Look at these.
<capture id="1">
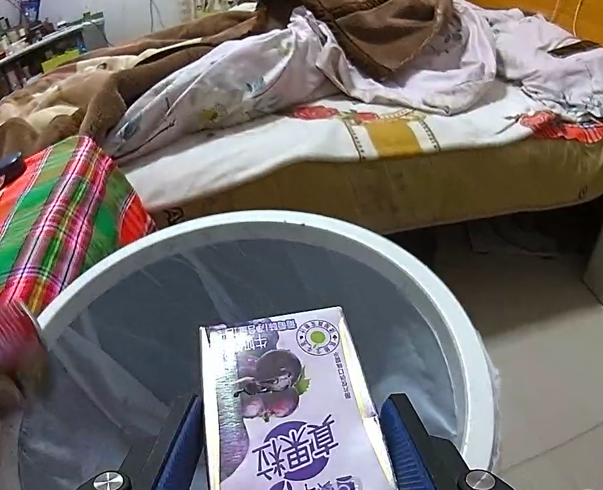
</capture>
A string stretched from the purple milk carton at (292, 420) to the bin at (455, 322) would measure 10 cm.
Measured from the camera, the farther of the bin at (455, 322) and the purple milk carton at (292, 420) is the bin.
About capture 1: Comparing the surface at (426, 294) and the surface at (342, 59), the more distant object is the surface at (342, 59).
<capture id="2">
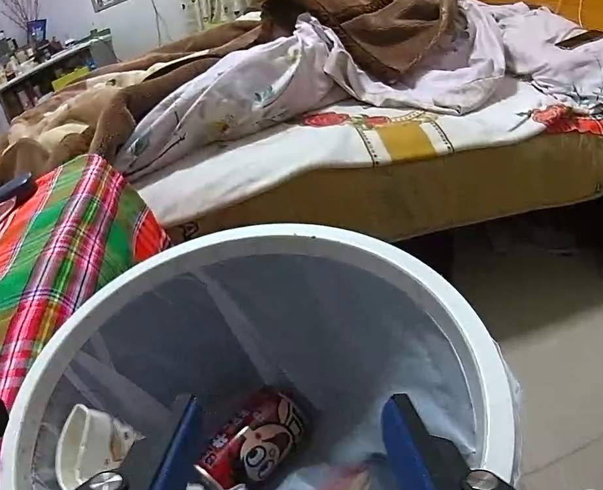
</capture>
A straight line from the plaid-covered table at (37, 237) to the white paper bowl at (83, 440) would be 24 cm long.
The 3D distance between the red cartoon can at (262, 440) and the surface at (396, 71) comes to 75 cm.
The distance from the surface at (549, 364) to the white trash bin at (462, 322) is 68 cm.
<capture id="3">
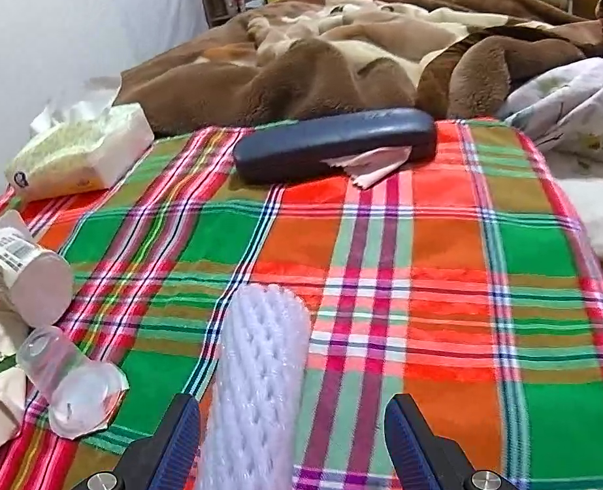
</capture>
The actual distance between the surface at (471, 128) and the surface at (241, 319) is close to 26 cm.
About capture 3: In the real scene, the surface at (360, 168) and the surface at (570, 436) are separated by 21 cm, point to point.
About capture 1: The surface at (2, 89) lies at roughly 184 cm from the camera.
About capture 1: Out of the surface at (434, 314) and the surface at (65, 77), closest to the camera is the surface at (434, 314).
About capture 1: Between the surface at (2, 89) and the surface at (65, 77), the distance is 113 cm.
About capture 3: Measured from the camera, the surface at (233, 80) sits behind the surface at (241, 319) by 33 cm.
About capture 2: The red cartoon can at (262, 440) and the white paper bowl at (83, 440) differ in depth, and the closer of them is the white paper bowl.
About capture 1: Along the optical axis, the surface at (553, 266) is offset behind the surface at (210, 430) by 80 cm.
